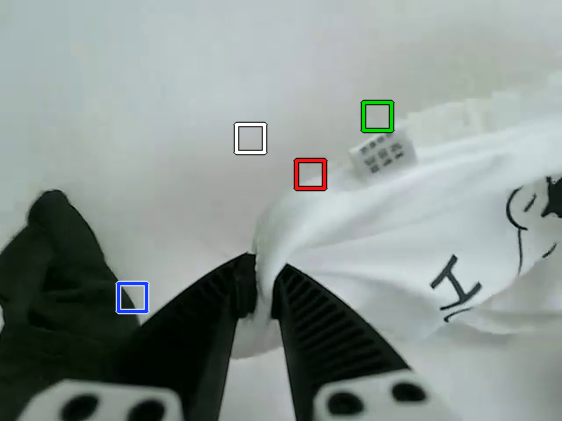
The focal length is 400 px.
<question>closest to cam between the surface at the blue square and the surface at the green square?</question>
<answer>the surface at the green square</answer>
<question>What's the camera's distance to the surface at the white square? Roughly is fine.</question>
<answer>12 in</answer>
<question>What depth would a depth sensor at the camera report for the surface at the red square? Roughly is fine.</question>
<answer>11 in</answer>
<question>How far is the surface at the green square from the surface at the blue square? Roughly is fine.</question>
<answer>9 in</answer>
